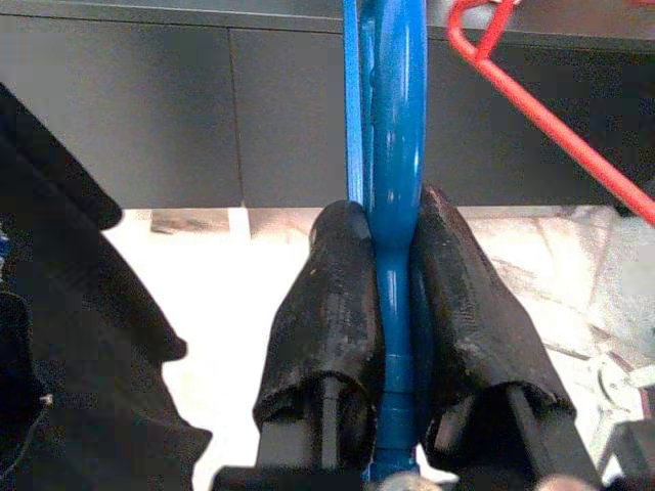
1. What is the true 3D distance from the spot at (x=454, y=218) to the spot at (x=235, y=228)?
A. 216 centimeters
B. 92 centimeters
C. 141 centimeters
B.
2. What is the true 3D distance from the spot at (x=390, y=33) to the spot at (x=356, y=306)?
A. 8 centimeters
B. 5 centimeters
B.
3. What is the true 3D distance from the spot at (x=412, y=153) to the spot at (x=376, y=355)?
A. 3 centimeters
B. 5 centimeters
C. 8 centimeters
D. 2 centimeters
A.
